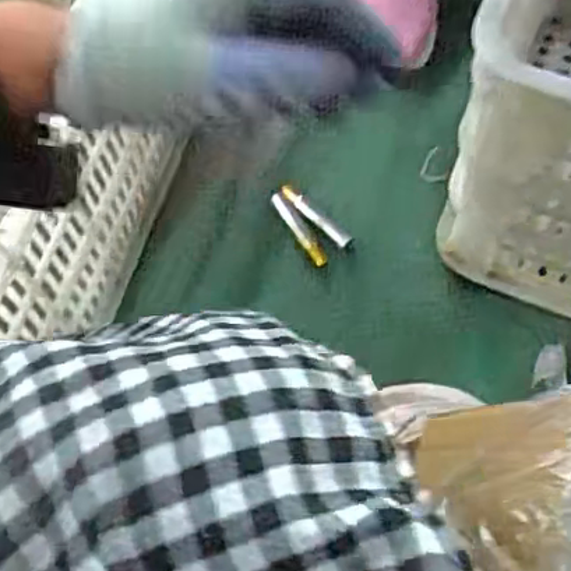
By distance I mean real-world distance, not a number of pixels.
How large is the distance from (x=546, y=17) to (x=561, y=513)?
1.762ft

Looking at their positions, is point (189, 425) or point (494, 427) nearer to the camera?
point (189, 425)

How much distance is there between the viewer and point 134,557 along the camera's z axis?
0.698 ft

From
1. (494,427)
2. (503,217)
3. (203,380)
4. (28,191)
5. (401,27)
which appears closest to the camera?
(203,380)

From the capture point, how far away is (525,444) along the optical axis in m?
0.386

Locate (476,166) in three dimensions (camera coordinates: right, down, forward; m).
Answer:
(0.137, -0.086, 0.565)

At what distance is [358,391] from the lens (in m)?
0.255

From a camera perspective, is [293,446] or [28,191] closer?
[293,446]

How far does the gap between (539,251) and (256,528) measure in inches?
18.43

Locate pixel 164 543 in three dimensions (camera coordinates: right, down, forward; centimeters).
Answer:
(-3.2, 6.8, 21.3)

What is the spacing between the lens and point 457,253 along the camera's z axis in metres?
0.673

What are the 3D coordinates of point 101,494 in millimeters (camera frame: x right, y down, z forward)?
(-49, 56, 214)

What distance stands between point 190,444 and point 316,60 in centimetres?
14.8

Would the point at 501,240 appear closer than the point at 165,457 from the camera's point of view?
No

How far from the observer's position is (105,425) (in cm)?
22.2

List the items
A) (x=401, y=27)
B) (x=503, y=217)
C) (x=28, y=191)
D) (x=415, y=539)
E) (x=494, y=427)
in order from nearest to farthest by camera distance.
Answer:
(x=415, y=539)
(x=28, y=191)
(x=494, y=427)
(x=503, y=217)
(x=401, y=27)

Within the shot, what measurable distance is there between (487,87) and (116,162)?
317mm

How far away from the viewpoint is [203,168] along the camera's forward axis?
739 mm

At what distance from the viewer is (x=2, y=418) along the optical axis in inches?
9.21

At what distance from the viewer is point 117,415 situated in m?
0.224

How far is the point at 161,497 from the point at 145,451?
0.013 m

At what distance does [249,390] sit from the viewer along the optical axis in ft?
0.766

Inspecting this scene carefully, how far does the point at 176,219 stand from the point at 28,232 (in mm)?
235
